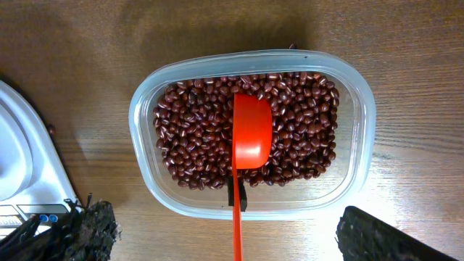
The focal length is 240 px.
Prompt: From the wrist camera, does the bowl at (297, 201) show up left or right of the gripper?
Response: Right

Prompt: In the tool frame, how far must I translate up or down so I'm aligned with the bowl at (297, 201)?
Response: Down 53 millimeters

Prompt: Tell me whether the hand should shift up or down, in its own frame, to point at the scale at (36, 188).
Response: Down

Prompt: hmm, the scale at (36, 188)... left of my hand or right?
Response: Left

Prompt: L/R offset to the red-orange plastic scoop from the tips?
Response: Right 15 millimeters

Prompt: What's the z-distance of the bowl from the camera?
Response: 178 millimeters

